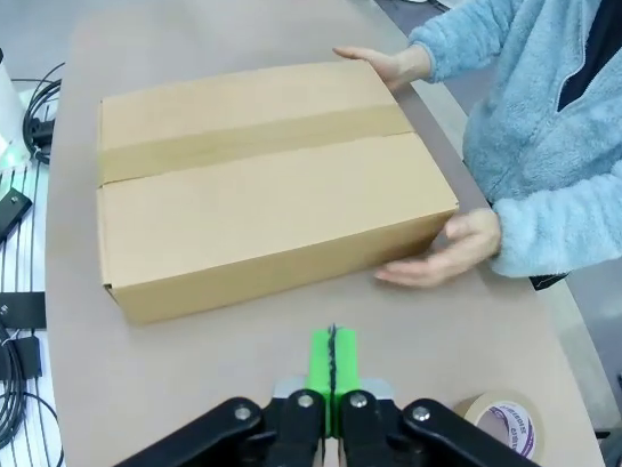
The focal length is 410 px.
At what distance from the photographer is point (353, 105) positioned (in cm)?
46.1

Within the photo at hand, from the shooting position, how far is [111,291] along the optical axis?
31.5 cm

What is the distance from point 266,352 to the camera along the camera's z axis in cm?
40.6

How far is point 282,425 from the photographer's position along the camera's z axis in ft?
0.31

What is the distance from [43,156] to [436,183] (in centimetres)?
68.3

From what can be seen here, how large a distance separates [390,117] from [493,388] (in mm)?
341

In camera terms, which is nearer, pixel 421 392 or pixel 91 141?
pixel 421 392

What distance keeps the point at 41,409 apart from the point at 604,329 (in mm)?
1998

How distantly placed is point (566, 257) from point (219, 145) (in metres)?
0.41

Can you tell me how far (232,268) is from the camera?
350mm

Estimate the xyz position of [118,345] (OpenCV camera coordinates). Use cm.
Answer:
(-20.3, 11.7, 38.4)

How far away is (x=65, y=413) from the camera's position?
33.6 cm

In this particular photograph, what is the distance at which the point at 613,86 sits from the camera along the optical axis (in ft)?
1.30

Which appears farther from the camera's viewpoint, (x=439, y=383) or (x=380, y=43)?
(x=380, y=43)

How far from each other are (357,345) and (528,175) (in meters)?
0.39

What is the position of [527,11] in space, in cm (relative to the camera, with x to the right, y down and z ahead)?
(33.2, -34.1, 49.7)

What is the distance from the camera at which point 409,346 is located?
431mm

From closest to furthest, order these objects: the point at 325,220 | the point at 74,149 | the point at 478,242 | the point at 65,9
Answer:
the point at 325,220 → the point at 478,242 → the point at 74,149 → the point at 65,9

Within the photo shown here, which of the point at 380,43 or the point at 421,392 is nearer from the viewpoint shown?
the point at 421,392

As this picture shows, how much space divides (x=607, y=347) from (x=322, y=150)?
1754 millimetres

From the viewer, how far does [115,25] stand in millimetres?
670

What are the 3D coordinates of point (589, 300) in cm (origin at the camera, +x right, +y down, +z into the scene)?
(127.0, 30.1, 153.5)

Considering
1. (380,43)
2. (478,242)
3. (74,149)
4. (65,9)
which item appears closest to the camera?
(478,242)
